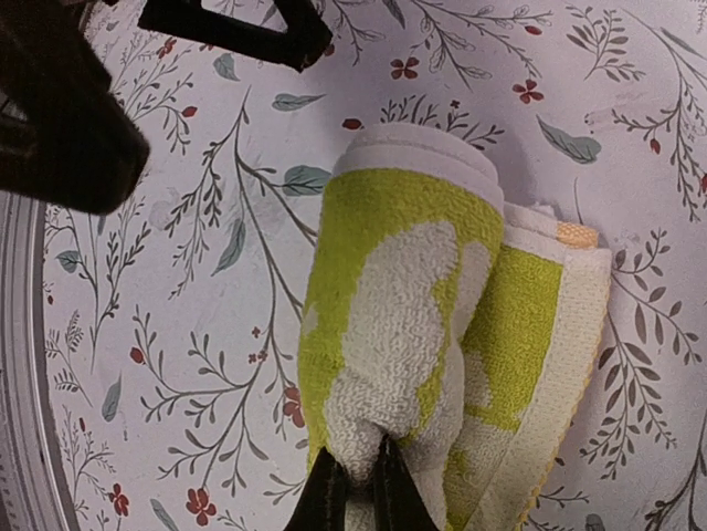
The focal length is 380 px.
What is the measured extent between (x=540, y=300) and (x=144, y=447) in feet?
0.598

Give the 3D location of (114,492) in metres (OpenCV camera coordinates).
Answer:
(-0.131, 0.125, 0.150)

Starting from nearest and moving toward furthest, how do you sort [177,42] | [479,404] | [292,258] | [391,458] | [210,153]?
1. [391,458]
2. [479,404]
3. [292,258]
4. [210,153]
5. [177,42]

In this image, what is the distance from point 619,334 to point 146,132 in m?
0.255

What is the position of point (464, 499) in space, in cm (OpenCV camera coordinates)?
(3.3, 7.2, 9.6)

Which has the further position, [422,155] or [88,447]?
[88,447]

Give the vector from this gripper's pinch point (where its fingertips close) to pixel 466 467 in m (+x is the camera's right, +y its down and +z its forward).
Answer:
(0.032, 0.009, 0.005)

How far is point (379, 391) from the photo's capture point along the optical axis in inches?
3.18

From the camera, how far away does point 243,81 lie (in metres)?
0.178

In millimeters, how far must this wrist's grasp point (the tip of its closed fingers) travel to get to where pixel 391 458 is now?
18

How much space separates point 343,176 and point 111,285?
0.158 metres

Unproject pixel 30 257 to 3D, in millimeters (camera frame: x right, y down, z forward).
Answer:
(-246, -4, 213)

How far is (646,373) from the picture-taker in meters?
0.099

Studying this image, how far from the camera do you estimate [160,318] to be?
160 mm

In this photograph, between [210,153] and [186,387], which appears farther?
[210,153]

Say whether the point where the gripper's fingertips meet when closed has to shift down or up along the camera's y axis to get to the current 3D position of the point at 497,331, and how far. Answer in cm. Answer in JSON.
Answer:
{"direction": "up", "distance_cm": 3.2}

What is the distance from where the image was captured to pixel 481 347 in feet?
0.342

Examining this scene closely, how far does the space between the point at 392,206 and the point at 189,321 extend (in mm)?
114

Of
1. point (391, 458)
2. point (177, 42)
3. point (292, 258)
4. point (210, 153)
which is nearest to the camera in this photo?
point (391, 458)

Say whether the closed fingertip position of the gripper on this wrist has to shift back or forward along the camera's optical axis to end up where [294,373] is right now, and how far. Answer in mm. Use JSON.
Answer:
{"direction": "forward", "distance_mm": 42}

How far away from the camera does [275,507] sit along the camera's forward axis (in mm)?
126

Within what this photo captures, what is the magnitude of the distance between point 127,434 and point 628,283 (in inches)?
9.02

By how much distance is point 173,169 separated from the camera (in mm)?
178

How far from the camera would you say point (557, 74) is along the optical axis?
13.0 centimetres

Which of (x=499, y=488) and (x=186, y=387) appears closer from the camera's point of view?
(x=499, y=488)

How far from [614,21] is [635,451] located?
0.613 feet

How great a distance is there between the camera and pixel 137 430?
0.499 ft
